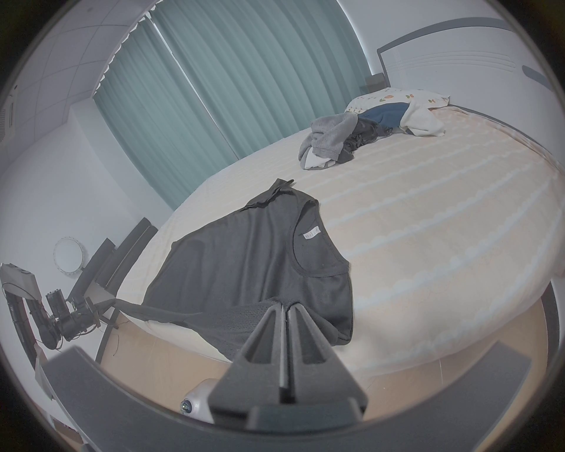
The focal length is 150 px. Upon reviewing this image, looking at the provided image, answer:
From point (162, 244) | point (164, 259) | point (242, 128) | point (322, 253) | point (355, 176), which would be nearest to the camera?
point (322, 253)

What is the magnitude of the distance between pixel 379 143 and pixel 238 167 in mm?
987

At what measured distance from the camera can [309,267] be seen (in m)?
0.230

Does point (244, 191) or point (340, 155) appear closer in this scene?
point (340, 155)

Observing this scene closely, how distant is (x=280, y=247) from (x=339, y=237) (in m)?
0.111

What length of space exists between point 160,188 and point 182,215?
1.919m

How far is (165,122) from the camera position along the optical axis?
1.383 metres

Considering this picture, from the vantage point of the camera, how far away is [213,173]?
1.851 m

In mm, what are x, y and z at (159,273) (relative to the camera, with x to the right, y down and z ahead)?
(-454, 173, 455)

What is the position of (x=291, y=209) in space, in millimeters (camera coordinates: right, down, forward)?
(23, -39, 359)

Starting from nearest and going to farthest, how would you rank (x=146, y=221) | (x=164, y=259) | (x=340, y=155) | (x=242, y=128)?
(x=340, y=155) < (x=164, y=259) < (x=242, y=128) < (x=146, y=221)

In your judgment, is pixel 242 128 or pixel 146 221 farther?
pixel 146 221

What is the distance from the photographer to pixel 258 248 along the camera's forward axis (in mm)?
317

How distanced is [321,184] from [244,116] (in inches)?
58.88

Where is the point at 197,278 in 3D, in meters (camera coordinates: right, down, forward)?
(-0.208, 0.129, 0.336)

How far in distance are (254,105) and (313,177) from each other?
55.33 inches

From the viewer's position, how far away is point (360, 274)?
18.5cm

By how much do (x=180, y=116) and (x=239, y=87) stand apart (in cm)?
80.3

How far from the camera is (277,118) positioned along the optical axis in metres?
1.354

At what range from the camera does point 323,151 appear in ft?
1.340

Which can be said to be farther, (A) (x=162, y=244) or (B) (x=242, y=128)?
(B) (x=242, y=128)

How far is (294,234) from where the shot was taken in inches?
11.91

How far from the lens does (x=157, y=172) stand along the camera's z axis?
1.872 metres
